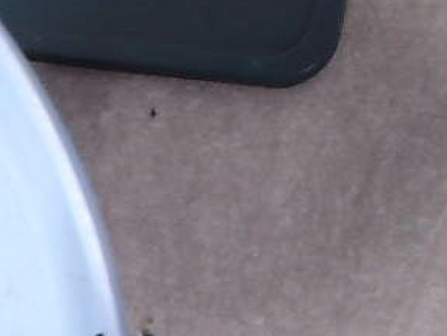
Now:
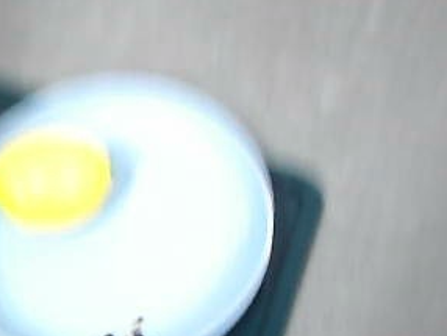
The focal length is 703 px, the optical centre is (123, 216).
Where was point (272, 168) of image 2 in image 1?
out of view
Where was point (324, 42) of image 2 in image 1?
out of view
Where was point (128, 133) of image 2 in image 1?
out of view
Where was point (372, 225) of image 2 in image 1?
out of view
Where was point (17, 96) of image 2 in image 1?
out of view
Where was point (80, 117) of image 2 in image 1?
out of view
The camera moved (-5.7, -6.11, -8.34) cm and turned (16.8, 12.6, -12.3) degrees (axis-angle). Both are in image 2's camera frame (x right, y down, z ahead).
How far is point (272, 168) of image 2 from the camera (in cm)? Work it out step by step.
Match in image 1: out of view, so can't triangulate
Depth by eye ~ 46.6 cm
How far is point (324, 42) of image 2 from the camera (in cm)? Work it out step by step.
Match in image 1: out of view, so can't triangulate
Depth by eye ~ 52.3 cm
